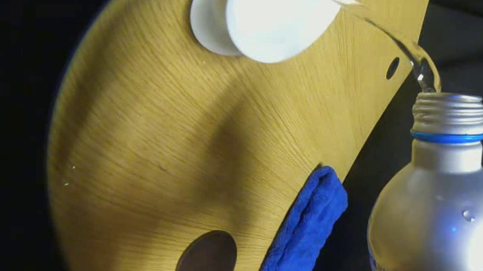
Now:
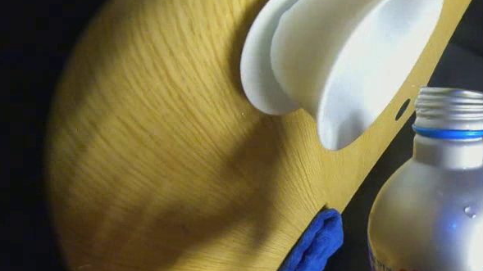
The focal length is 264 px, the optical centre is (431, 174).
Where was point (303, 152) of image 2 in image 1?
[276, 102]
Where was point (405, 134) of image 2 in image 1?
[400, 95]
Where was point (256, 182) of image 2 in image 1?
[229, 128]
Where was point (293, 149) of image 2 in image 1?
[265, 98]
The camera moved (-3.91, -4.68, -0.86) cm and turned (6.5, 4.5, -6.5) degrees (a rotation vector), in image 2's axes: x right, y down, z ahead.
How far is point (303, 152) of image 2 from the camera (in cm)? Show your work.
In image 1: (276, 102)
Lens distortion: too large to triangulate
Depth ≈ 21.1 cm
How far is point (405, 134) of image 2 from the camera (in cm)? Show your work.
In image 1: (400, 95)
Lens distortion: too large to triangulate
Depth ≈ 63.2 cm
